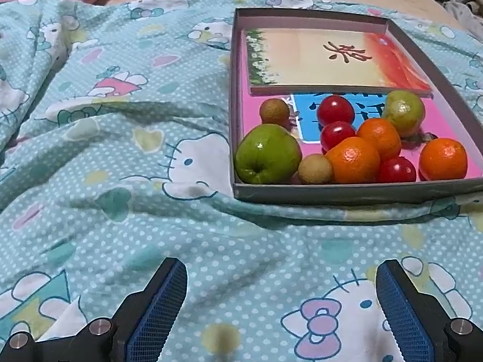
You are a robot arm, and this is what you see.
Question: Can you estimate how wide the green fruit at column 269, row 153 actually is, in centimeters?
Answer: 4.2 centimeters, roughly.

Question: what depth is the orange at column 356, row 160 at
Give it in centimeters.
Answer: About 20.0 centimeters.

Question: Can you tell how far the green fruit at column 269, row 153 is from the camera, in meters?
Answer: About 0.187 meters.

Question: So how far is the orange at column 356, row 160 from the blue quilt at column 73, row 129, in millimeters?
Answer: Looks like 230 millimeters.

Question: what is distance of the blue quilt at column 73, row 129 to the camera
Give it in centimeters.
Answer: I'd say 21.9 centimeters.

